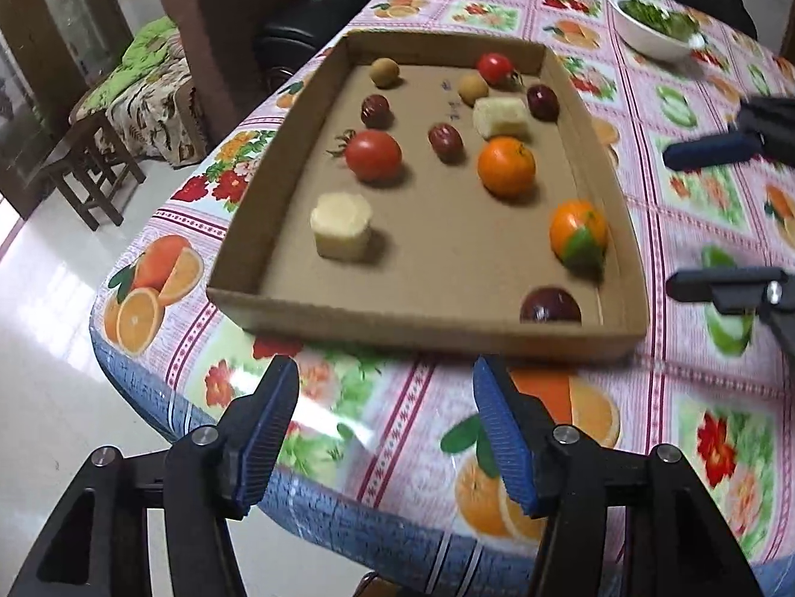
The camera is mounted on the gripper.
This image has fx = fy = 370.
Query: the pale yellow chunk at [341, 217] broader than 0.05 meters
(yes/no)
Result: no
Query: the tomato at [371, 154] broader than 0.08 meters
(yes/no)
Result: no
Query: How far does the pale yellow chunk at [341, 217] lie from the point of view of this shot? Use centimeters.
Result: 18.7
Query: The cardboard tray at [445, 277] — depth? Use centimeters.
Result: 19.2
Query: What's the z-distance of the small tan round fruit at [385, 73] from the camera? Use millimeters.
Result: 296
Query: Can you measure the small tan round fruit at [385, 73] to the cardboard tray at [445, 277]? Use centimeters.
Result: 20.5
